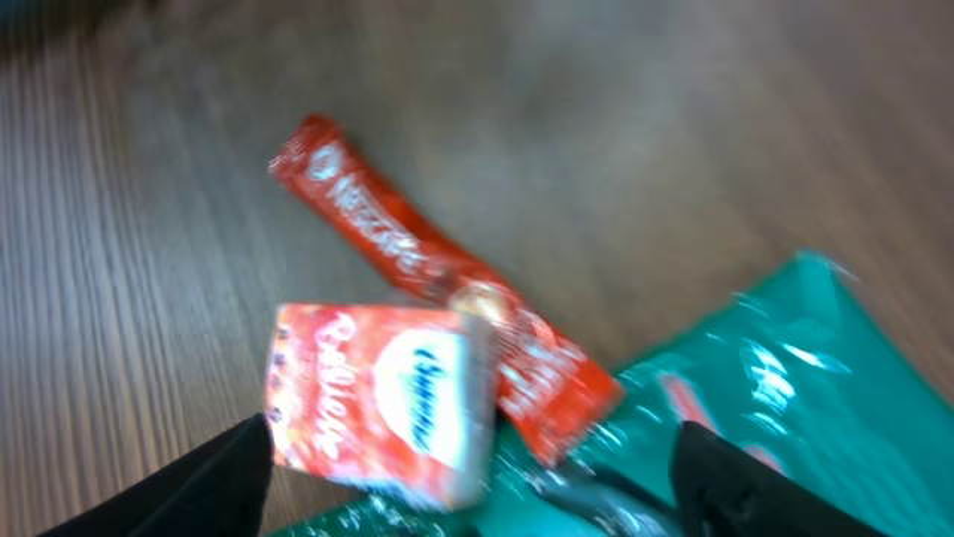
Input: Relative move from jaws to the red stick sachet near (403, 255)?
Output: left by 2.4 cm, up by 0.6 cm and forward by 7.9 cm
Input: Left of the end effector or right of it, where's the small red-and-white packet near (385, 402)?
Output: left
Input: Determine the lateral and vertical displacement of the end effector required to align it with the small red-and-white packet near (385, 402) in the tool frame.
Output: left by 2.5 cm and down by 2.0 cm
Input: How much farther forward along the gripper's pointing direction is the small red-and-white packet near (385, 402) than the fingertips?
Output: 3.6 cm
